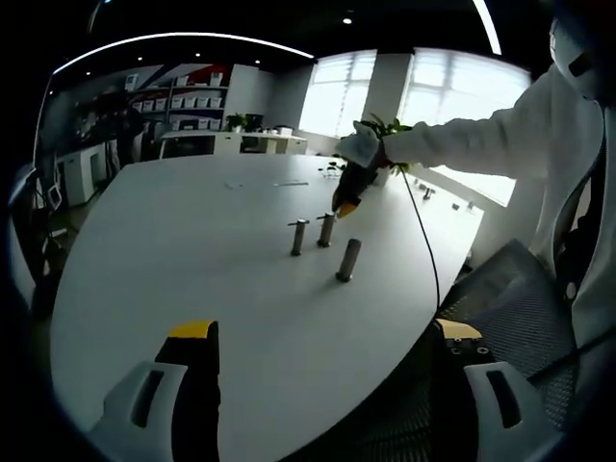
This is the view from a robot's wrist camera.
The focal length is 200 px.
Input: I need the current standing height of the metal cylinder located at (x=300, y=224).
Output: It stands 6.1 cm high.
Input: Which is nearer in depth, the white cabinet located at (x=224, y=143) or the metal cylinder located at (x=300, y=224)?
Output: The metal cylinder, by the look of it.
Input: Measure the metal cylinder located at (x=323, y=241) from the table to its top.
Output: Its top is 6.0 cm up.
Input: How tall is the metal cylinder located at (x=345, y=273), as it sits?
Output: Its top is 6.5 cm up.
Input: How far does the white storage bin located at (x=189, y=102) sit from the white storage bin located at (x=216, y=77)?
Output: approx 90.5 cm
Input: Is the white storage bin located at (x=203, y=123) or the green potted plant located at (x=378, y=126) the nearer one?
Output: The green potted plant is in front.
